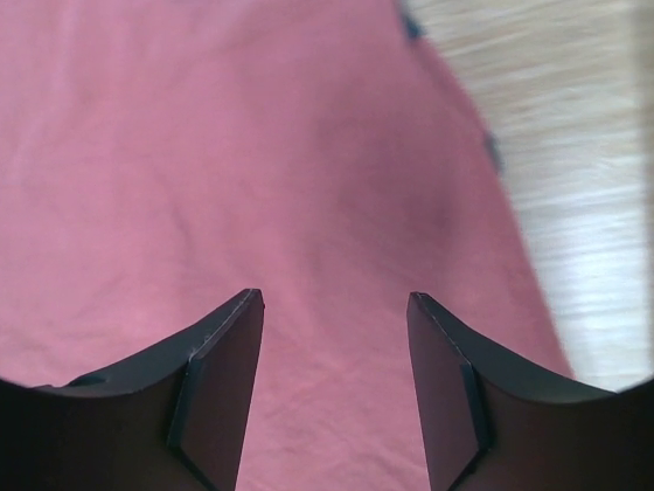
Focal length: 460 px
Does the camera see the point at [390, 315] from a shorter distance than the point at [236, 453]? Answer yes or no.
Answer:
no
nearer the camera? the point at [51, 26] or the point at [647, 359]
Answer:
The nearer one is the point at [647, 359].
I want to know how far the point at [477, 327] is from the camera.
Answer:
I'd say 20.6 centimeters.
